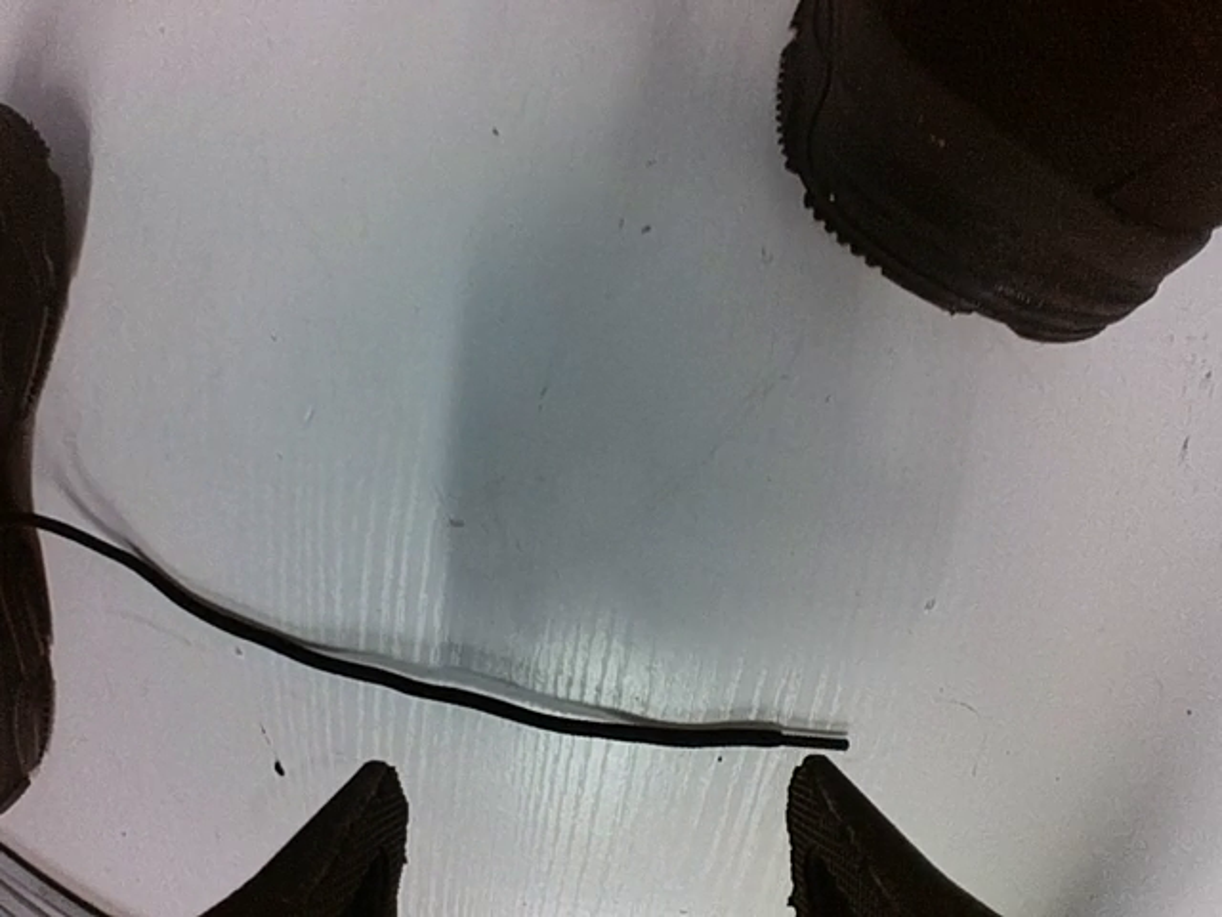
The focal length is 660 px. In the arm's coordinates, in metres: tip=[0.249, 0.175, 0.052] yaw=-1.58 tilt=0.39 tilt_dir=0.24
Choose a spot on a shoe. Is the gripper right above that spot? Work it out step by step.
Shoe: pixel (1016, 153)
Spot straight below the gripper: (630, 660)
Error right in the image ≈ 0.058 m
Error up in the image ≈ 0.096 m
Image right, in the arm's axes = (cos(yaw), sin(yaw)) = (cos(-1.58), sin(-1.58)) = (-0.009, -1.000)
Image up, in the arm's axes = (-sin(yaw), cos(yaw)) = (1.000, -0.009)
Move = error right × image right + error up × image up = 0.058 × (-0.009, -1.000) + 0.096 × (1.000, -0.009) = (0.095, -0.059) m
Target = tip + move = (0.249, 0.175) + (0.095, -0.059) = (0.344, 0.116) m
Length of the move = √(0.095² + (-0.059)²) = 0.112 m
Lined up (within 0.02 m)? 0.112 ≥ 0.02, so no
